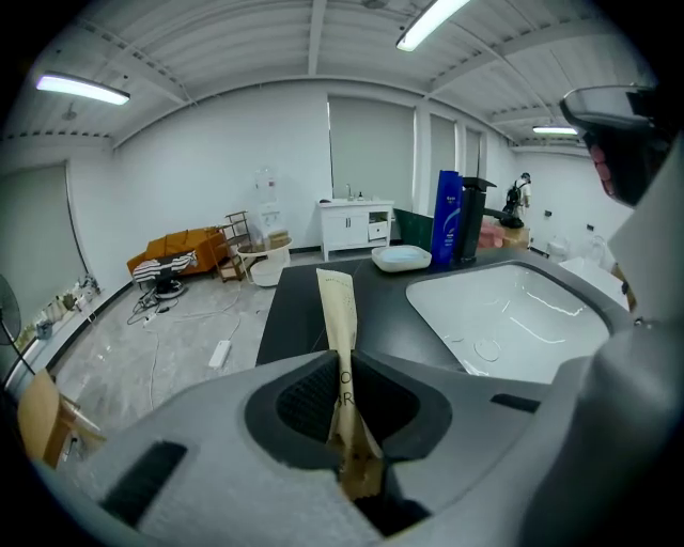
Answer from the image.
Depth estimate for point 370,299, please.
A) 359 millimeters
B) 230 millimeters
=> B
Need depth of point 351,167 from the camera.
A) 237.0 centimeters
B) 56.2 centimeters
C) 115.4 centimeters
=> A
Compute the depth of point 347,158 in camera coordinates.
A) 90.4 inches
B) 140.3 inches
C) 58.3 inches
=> A
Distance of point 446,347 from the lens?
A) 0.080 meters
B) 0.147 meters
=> B
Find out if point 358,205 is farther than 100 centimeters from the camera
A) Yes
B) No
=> A
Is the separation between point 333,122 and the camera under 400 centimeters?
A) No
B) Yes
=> B
